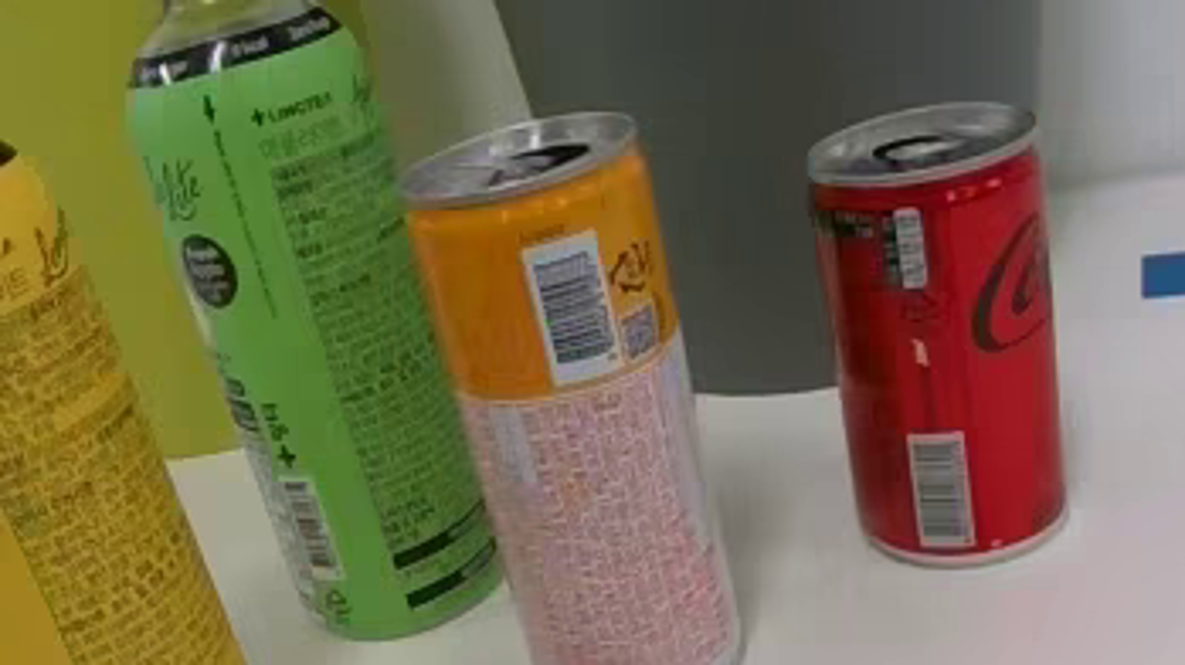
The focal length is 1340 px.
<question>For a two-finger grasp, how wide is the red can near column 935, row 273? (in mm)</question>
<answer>That'd be about 48 millimeters.</answer>
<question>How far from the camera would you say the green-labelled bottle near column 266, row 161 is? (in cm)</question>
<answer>31.7 centimeters from the camera.</answer>
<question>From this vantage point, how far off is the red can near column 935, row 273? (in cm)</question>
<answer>The red can near column 935, row 273 sits about 29.8 centimeters away.</answer>
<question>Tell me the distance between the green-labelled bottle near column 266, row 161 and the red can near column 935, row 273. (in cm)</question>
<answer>~15.6 centimeters</answer>
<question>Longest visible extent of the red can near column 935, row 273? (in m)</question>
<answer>around 0.112 meters</answer>
